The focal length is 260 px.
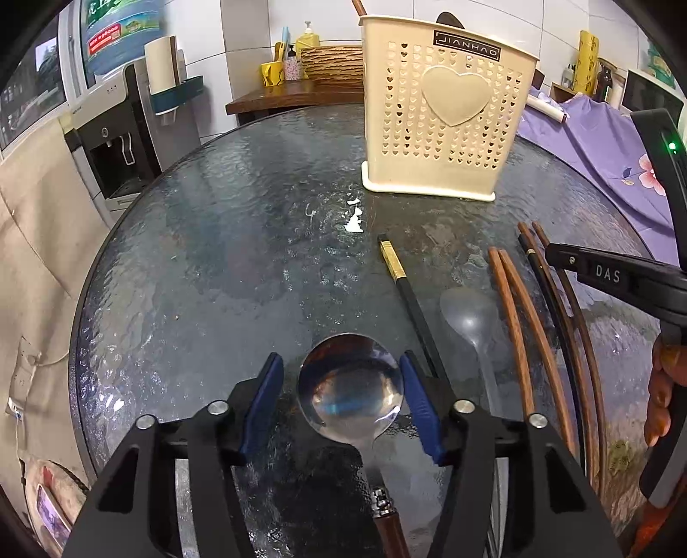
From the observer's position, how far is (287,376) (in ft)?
0.416

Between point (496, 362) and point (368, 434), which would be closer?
point (368, 434)

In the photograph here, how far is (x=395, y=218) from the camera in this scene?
0.201 metres

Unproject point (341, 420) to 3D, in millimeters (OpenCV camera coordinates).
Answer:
(0, 53, 96)

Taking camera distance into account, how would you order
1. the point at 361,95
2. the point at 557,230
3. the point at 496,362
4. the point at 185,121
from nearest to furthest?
the point at 496,362, the point at 557,230, the point at 361,95, the point at 185,121

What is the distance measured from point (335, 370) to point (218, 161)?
1.068 feet

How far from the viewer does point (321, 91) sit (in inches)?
23.29

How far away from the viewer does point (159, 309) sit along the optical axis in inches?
5.98

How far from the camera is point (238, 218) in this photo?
20.8cm

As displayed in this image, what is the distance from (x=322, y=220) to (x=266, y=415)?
0.506 ft

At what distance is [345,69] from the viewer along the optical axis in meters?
0.543

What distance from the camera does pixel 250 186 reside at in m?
0.242

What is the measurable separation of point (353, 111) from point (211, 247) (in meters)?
0.408

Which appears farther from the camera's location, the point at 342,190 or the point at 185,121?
the point at 185,121

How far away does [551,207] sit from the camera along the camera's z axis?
0.753ft

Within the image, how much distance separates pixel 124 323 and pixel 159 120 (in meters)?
0.714

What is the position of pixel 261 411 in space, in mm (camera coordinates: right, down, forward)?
(-28, 42, 81)

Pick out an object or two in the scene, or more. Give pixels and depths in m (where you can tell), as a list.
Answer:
- steel spoon [349,390]: 0.101 m
- cream utensil holder [446,116]: 0.160 m
- wooden side table [292,92]: 0.610 m
- water dispenser [116,141]
- glass table [240,241]
